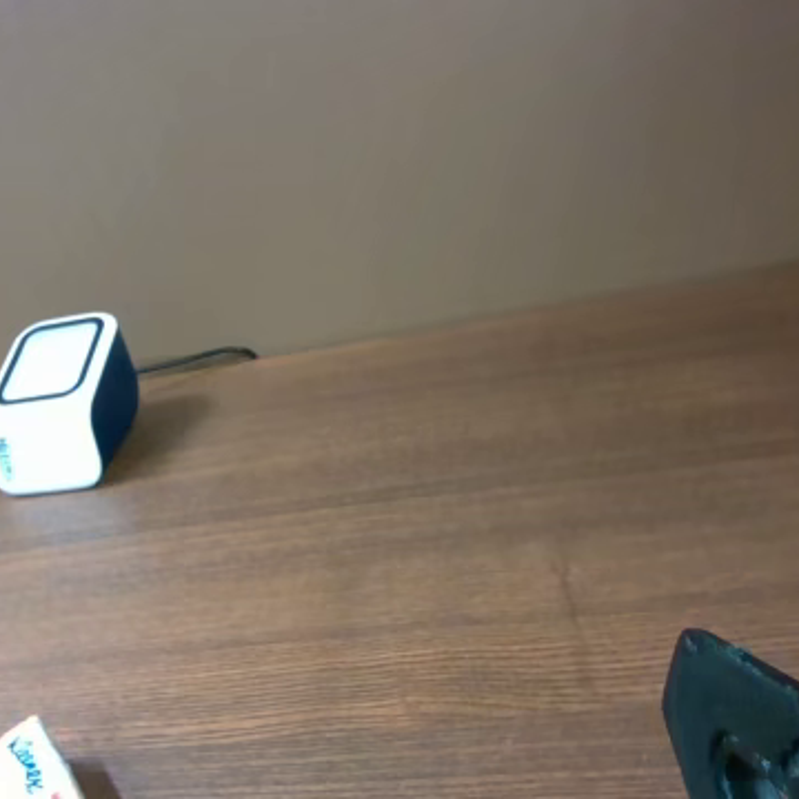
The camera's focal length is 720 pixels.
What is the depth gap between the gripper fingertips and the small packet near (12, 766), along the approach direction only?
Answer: 11.2 centimeters in the pointing direction.
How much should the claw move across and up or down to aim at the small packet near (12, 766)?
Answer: Shift 11.5 centimeters to the left and 16.5 centimeters down.
